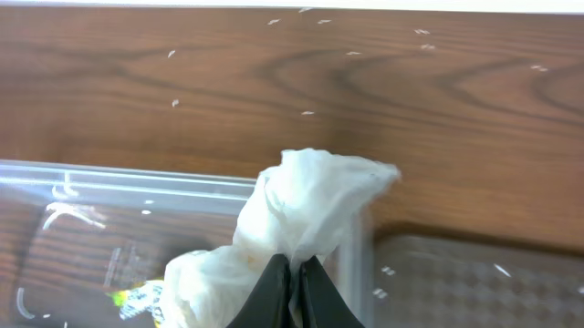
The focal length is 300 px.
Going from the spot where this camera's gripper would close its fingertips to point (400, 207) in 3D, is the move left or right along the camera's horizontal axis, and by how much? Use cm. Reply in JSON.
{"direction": "right", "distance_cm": 9.9}

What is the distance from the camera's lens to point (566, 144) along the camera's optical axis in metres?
0.282

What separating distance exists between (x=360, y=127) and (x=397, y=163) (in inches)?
2.05

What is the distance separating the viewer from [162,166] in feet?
1.011

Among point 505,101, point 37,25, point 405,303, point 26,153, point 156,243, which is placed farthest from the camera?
point 37,25

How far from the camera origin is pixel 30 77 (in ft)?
1.202

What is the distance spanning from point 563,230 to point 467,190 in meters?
0.083

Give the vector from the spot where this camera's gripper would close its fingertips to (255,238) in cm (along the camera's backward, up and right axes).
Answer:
(-0.6, 0.9, -1.2)

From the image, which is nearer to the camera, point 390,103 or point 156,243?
point 156,243

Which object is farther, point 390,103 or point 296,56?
point 296,56

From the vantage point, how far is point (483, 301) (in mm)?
240

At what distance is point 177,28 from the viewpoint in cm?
37.3

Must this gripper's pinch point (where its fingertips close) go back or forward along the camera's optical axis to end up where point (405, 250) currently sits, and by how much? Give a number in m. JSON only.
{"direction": "forward", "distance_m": 0.163}

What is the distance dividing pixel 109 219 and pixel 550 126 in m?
0.445

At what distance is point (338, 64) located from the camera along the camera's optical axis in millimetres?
334

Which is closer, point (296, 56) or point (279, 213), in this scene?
point (279, 213)

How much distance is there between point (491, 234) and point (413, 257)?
0.073m

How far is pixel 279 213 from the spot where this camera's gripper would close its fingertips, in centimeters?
1.9

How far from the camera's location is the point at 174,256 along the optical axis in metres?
0.272

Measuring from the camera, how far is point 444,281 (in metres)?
0.247

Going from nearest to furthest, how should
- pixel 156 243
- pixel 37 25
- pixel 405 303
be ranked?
pixel 405 303
pixel 156 243
pixel 37 25

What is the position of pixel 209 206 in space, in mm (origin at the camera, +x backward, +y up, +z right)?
(-285, -40, -82)

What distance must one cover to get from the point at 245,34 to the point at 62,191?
0.878 feet

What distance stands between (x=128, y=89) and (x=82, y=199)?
0.135 m

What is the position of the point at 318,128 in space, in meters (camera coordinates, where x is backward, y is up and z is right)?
(-0.309, 0.038, 0.025)

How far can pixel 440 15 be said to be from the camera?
346 millimetres

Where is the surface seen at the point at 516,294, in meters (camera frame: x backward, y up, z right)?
(-0.239, -0.106, 0.182)
